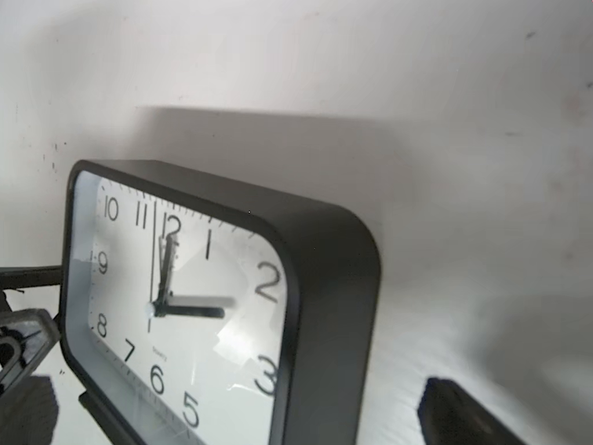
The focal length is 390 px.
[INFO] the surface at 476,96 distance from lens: 111 mm.
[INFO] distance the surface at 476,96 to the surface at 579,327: 57 mm.
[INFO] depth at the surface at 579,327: 105 mm.
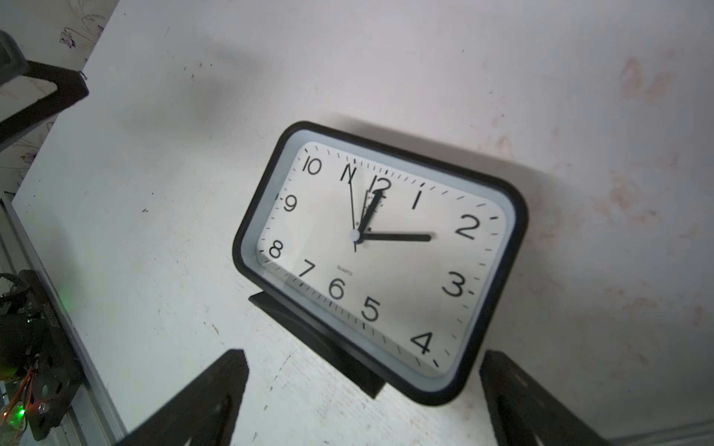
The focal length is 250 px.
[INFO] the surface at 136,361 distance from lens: 229 mm.
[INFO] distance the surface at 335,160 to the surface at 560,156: 126 mm.
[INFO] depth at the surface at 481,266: 111 mm.
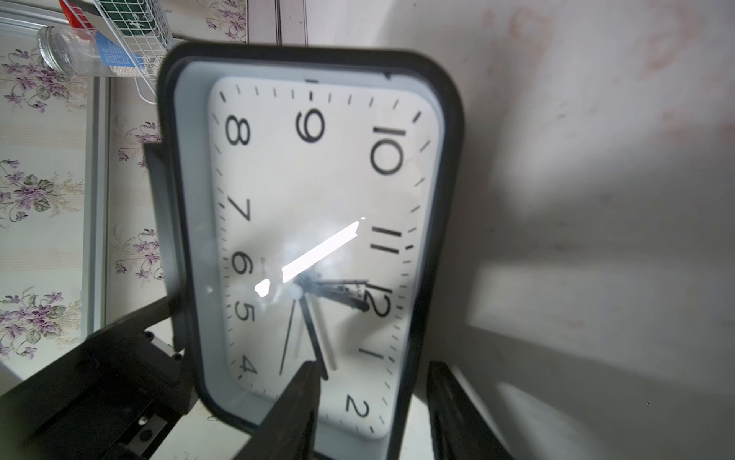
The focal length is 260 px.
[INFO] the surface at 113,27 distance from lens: 341 mm.
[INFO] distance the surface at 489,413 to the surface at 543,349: 34 mm.
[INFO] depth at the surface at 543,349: 71 mm.
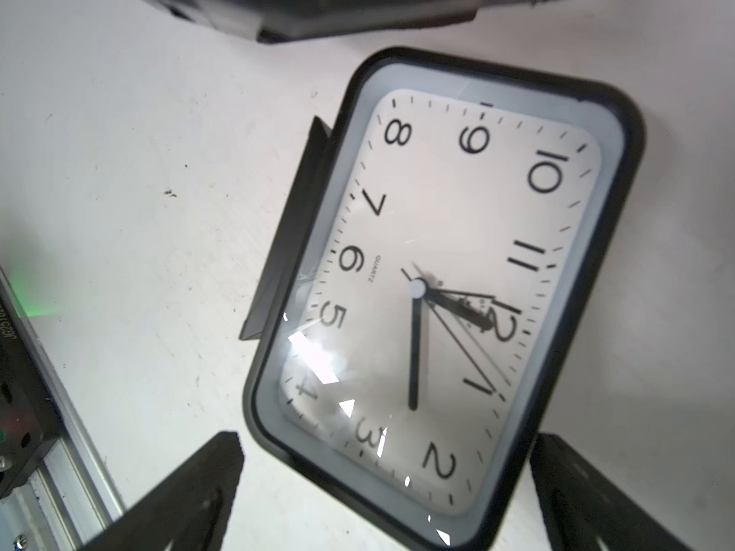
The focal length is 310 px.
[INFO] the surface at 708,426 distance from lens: 105 mm.
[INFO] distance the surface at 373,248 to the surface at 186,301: 129 mm.
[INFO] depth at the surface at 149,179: 201 mm.
